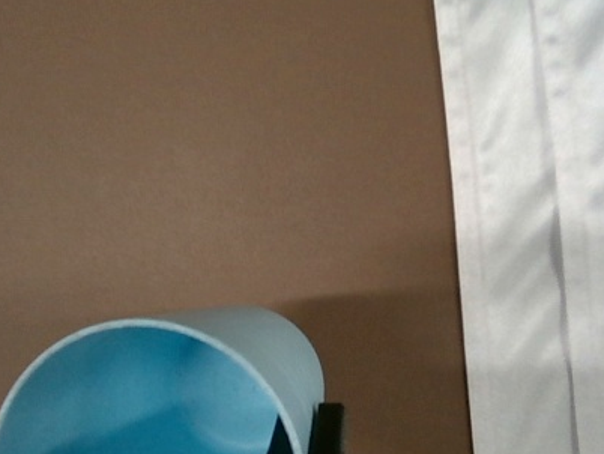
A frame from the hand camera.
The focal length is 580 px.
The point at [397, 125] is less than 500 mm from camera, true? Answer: yes
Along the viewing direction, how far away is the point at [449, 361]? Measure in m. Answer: 0.246 m
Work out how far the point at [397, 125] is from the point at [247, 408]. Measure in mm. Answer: 131 mm
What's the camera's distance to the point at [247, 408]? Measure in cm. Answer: 20.8 cm
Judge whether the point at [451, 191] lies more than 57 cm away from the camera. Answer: no
